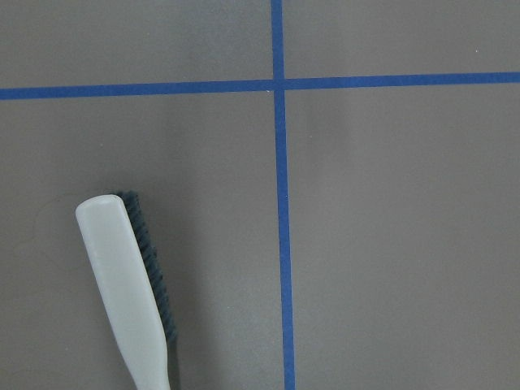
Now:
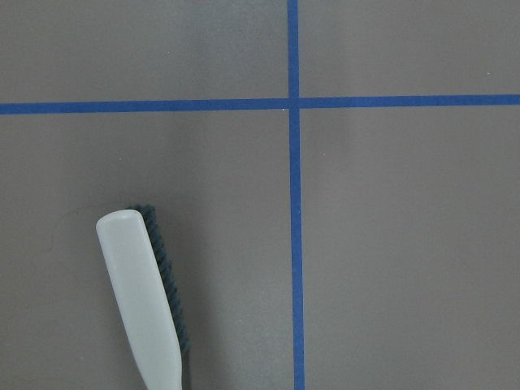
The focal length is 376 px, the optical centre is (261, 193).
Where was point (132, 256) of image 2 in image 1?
[114, 242]
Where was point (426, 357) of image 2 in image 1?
[417, 340]
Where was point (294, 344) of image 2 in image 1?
[283, 330]
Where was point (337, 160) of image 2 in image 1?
[324, 142]
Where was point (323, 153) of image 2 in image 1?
[310, 136]
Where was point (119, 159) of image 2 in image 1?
[100, 145]
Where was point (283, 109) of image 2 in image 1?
[268, 90]
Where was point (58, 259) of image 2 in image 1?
[39, 248]
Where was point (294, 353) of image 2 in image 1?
[283, 340]
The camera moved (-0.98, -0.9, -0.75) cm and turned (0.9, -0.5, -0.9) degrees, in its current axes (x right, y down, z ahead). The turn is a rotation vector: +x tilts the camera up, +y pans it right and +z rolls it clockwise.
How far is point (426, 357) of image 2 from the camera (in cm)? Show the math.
In image 1: (417, 340)
Lens distortion: small
Without the rotation = (417, 340) rotated by (-0.9, 0.5, 0.9) degrees = (419, 350)
Disparity in x = 419 - 426 = -7 px, too small to triangulate
Estimated depth ≈ 36.0 cm
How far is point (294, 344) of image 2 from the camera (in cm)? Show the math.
In image 1: (283, 330)
Lens distortion: small
Without the rotation = (283, 330) rotated by (-0.9, 0.5, 0.9) degrees = (284, 337)
Disparity in x = 284 - 294 = -10 px
Pixels from centre = 284 - 261 = 23 px
Depth = (focal length * move right - pixels from centre * move ahead) / disparity = (376 * (-0.98) - 23 * (-0.75)) / (-10) = (-368.48 - (-17.25)) / (-10) = -351.23 / (-10) = 35.1 cm
